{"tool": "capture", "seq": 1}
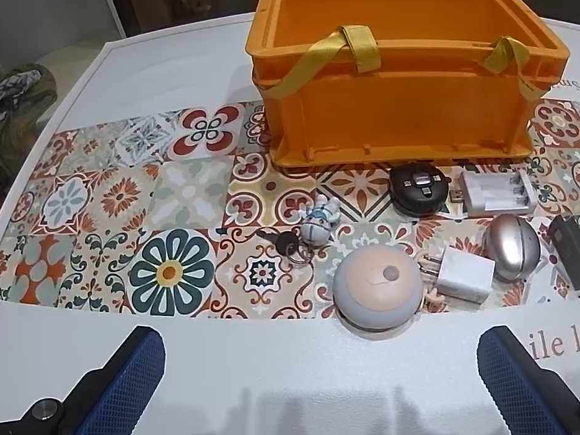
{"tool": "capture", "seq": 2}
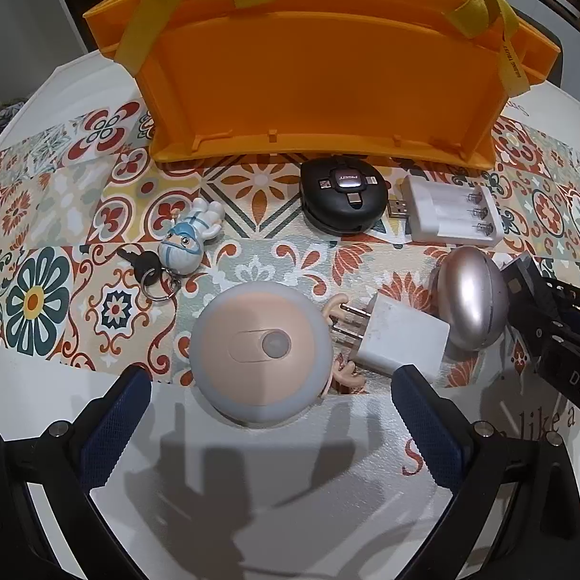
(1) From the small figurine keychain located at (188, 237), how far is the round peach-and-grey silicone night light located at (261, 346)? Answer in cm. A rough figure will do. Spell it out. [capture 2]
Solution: eight centimetres
